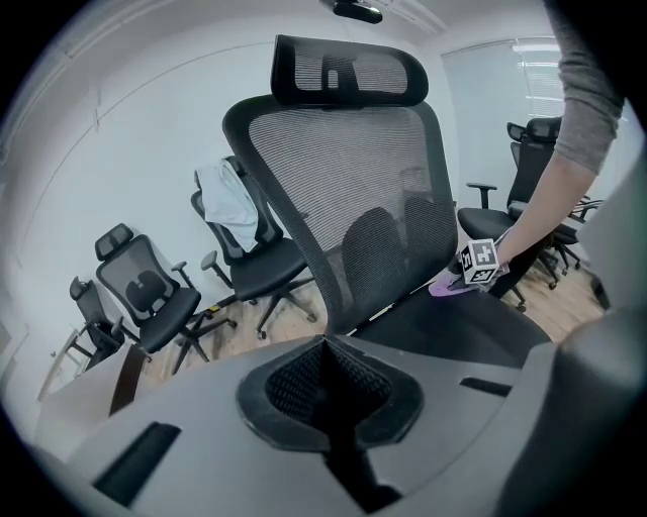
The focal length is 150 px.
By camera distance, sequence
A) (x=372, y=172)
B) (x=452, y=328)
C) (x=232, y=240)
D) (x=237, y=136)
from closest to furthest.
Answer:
1. (x=237, y=136)
2. (x=372, y=172)
3. (x=452, y=328)
4. (x=232, y=240)

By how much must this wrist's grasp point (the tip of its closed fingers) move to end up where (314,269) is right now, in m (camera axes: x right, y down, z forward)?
(-0.022, -0.041, 0.144)

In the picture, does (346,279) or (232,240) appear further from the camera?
(232,240)

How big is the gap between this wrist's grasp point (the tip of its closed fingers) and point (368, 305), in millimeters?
237

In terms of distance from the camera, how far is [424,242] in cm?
33.7

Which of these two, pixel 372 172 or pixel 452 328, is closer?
pixel 372 172

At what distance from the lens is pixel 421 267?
14.10 inches

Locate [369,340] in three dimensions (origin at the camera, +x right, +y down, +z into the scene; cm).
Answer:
(11.8, 20.5, 36.1)

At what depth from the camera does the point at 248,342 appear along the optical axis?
3.127ft

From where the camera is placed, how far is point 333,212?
0.260 metres

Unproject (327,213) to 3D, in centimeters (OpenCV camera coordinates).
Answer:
(0.6, -8.3, 25.7)

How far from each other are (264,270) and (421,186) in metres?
0.817

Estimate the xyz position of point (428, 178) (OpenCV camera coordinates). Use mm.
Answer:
(258, -207, 308)

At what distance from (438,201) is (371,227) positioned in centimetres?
22.4

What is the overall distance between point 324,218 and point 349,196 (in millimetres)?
65

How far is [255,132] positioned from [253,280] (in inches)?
28.15

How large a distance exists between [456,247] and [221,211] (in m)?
1.184

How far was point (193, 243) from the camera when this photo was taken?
99.1 centimetres

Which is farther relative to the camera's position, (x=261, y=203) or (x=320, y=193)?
(x=261, y=203)

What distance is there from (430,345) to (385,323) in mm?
132

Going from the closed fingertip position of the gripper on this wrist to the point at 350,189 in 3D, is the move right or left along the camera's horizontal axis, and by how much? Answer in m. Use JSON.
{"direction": "right", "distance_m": 0.041}

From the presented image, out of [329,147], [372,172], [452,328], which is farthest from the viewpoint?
[452,328]

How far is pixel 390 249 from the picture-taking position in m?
0.311

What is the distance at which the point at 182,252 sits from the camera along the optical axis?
3.185ft

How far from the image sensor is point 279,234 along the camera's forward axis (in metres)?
1.156

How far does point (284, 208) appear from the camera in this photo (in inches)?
9.11

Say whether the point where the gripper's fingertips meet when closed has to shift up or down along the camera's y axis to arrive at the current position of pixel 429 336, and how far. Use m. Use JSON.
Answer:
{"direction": "down", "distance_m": 0.137}
